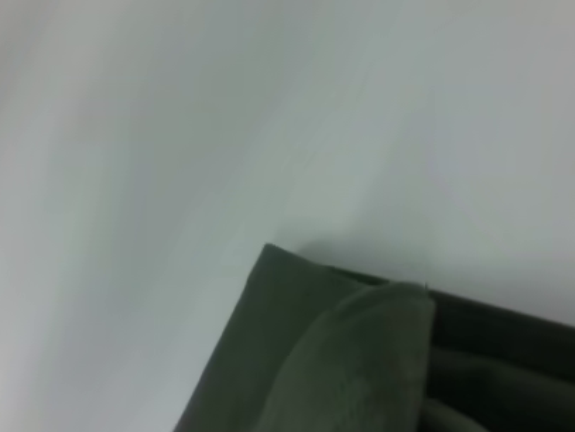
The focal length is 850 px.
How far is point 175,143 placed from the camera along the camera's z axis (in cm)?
46.0

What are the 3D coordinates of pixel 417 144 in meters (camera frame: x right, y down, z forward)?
(0.053, -0.029, 0.355)

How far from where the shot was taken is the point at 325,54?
1.349ft

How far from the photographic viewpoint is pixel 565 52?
12.92 inches

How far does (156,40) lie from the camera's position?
0.510 m

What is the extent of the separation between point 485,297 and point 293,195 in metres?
0.112

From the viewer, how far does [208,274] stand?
0.404m

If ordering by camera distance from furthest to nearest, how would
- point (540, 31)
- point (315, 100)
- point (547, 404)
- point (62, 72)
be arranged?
point (62, 72), point (315, 100), point (540, 31), point (547, 404)

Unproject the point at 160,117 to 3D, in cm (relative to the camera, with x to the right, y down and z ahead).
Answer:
(-7.1, -5.5, 47.8)

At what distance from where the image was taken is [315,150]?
39.1 centimetres

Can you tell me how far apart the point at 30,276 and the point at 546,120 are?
0.314 metres

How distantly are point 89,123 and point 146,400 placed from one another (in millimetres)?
198

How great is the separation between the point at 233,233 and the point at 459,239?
0.120m

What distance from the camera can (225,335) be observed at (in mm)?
374

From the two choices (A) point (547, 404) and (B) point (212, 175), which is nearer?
(A) point (547, 404)

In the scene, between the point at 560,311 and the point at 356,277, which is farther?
the point at 356,277

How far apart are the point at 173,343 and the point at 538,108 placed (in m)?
0.194

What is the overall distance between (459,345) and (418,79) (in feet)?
0.399

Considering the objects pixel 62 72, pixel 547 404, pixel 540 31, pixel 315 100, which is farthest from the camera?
pixel 62 72

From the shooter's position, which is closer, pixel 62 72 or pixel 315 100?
pixel 315 100

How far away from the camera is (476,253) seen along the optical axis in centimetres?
31.8

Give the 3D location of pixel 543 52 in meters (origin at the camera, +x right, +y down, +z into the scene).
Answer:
(0.097, -0.062, 0.335)

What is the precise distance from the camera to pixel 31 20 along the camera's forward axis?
0.626m
